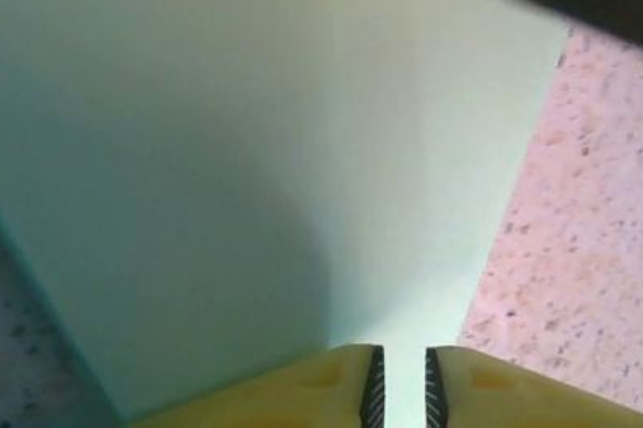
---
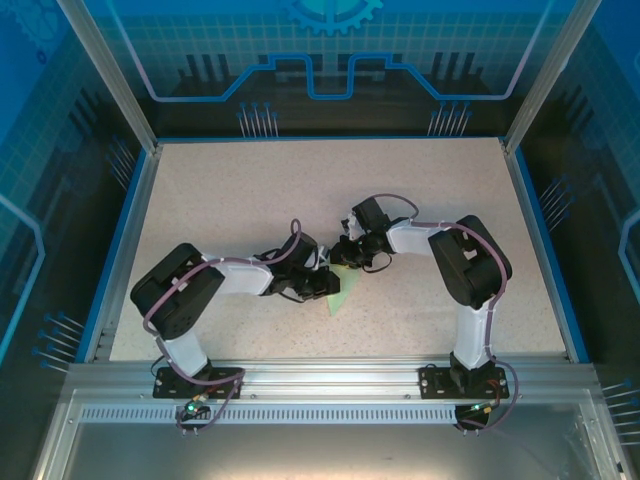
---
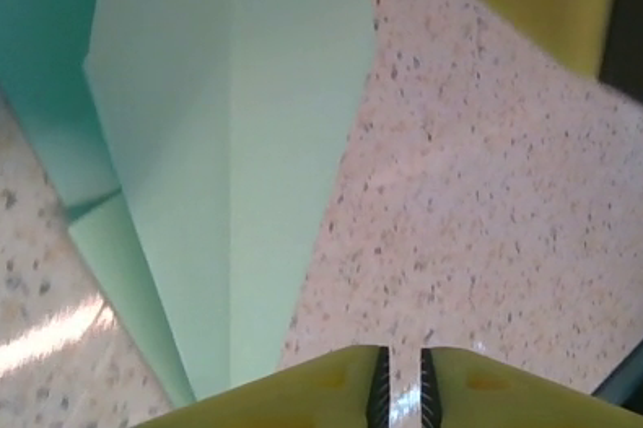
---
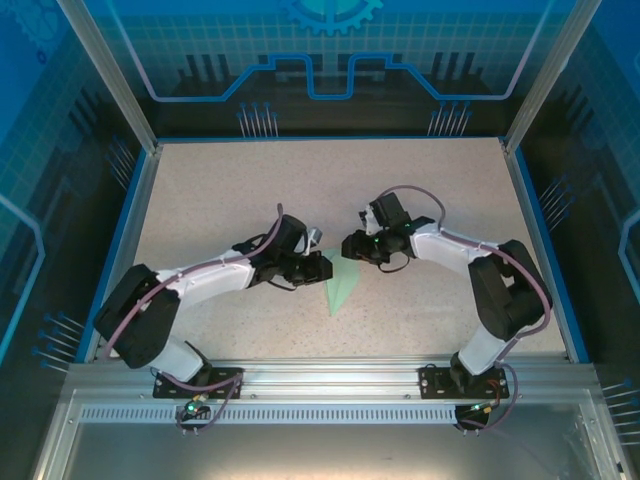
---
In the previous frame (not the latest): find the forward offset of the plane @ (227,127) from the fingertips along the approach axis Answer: about 7.6cm
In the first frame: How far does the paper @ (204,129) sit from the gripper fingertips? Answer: about 4.6cm
